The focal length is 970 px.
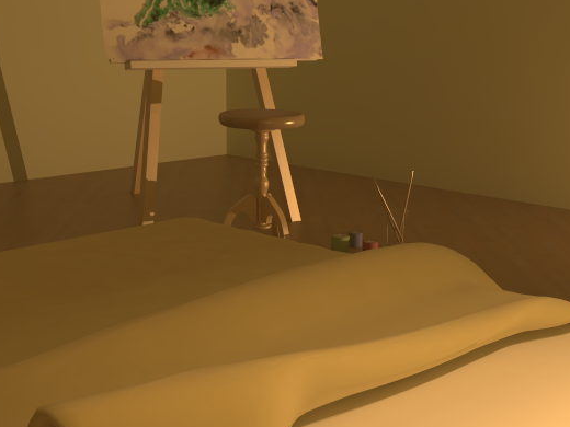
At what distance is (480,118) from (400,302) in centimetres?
352

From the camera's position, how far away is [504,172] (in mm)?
5126

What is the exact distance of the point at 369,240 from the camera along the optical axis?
3919mm

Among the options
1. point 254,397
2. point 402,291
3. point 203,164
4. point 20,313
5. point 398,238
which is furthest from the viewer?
point 203,164

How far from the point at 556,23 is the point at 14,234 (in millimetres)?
2769

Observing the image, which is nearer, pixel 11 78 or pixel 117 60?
pixel 117 60

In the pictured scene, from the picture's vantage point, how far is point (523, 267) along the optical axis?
3.75 metres

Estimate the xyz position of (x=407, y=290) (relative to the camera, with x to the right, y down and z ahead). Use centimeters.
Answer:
(24, 15, 187)

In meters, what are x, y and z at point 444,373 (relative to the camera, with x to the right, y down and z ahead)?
(0.26, 0.26, 1.57)

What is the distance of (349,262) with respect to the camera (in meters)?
1.86

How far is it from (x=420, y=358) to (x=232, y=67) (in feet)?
9.86

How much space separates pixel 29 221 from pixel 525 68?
256 centimetres

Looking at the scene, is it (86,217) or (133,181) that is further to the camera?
(133,181)

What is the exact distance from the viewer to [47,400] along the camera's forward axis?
132 cm

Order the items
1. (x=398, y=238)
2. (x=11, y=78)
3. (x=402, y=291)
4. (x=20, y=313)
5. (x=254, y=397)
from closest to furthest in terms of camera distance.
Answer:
(x=254, y=397)
(x=20, y=313)
(x=402, y=291)
(x=398, y=238)
(x=11, y=78)

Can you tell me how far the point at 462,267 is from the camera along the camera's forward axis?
204cm

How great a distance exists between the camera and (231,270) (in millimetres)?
2042

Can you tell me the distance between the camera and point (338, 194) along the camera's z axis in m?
5.23

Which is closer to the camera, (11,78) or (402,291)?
(402,291)

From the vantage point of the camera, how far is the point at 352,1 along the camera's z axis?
568 centimetres

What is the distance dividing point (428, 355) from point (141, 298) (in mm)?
612

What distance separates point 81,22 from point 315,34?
1.74 metres

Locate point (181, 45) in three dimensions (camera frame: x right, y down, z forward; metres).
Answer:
(-0.44, -0.71, 4.19)
